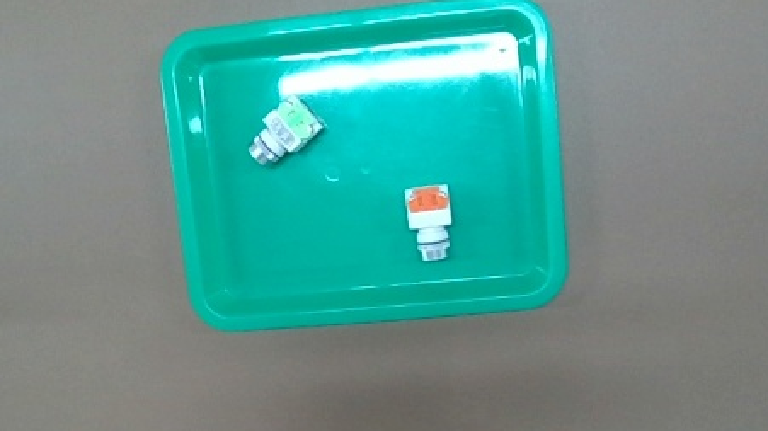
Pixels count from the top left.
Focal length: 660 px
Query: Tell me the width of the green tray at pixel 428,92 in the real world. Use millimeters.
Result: 328 mm
